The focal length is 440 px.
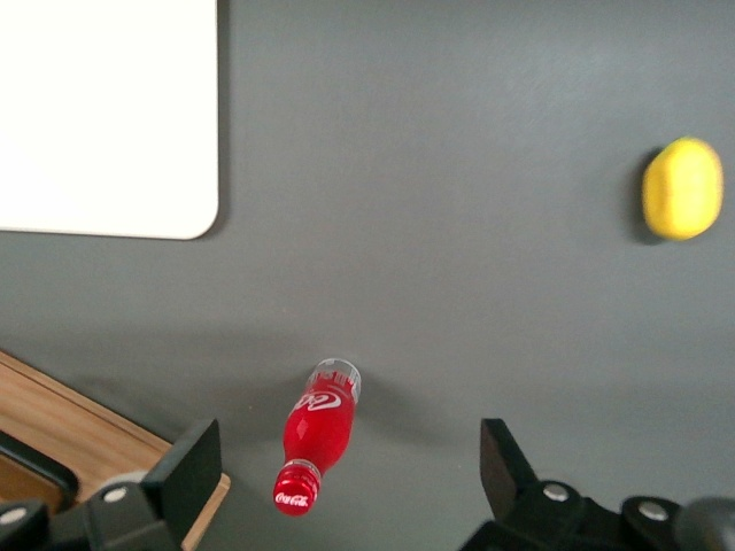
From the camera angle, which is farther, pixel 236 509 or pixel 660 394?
pixel 236 509

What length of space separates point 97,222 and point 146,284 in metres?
0.08

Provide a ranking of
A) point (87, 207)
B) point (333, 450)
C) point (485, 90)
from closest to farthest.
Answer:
point (333, 450)
point (485, 90)
point (87, 207)

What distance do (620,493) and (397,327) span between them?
0.29m

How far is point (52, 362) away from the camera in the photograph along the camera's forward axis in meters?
0.46

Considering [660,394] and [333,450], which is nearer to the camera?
[333,450]

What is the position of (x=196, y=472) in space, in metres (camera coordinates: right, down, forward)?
(-0.050, 0.056, 0.126)

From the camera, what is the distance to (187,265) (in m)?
0.44

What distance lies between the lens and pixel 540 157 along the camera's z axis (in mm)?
412

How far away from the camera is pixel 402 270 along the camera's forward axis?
43.2 cm

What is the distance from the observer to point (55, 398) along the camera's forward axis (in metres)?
0.44

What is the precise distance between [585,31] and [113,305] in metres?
0.52

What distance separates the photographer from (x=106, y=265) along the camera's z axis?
441 mm

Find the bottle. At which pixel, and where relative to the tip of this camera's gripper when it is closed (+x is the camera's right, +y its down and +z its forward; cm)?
(316, 434), offset (-3.1, 6.1, 16.3)

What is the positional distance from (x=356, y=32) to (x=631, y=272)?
0.34 m

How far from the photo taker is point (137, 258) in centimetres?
43.9

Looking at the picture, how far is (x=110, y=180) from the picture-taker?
16.82 inches

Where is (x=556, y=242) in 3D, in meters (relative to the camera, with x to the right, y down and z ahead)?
(0.176, -0.032, 0.423)
